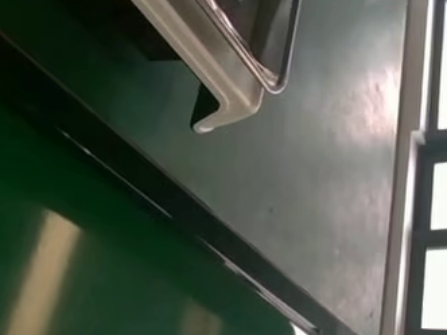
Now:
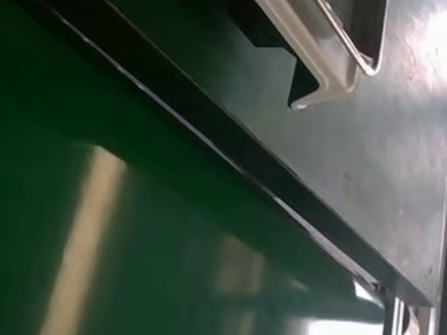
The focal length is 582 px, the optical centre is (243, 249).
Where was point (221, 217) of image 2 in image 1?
[129, 252]
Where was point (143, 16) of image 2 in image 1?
[15, 24]
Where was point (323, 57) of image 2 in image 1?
[221, 73]
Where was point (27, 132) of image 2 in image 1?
out of view
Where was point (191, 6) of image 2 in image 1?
[79, 18]
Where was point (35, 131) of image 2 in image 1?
out of view
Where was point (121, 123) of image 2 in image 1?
[4, 144]
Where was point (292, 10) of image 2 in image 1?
[181, 20]
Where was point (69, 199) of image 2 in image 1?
out of view
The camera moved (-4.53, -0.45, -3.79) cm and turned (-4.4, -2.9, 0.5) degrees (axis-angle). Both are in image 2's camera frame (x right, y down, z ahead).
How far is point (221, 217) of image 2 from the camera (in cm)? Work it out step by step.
In image 1: (129, 252)
Lens distortion: small
Corrected for the turn = (129, 252) rotated by (4.4, 2.9, -0.5) degrees = (159, 208)
Shift in x = 159 − 221 = -62 px
Pixels from centre = 159 − 243 = -84 px
Depth = (focal length × move right − pixels from centre × move ahead) ÷ shift = (582 × (-4.53) − (-84) × (-3.79)) ÷ (-62) = (-2636.46 − 318.36) ÷ (-62) = -2954.82 ÷ (-62) = 47.7 cm
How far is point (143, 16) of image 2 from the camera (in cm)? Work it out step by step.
In image 1: (15, 24)
Lens distortion: small
Corrected for the turn = (15, 24) rotated by (4.4, 2.9, -0.5) degrees = (39, -22)
Shift in x = 39 − 143 = -104 px
Pixels from centre = 39 − 243 = -204 px
Depth = (focal length × move right − pixels from centre × move ahead) ÷ shift = (582 × (-4.53) − (-204) × (-3.79)) ÷ (-104) = (-2636.46 − 773.16) ÷ (-104) = -3409.62 ÷ (-104) = 32.8 cm
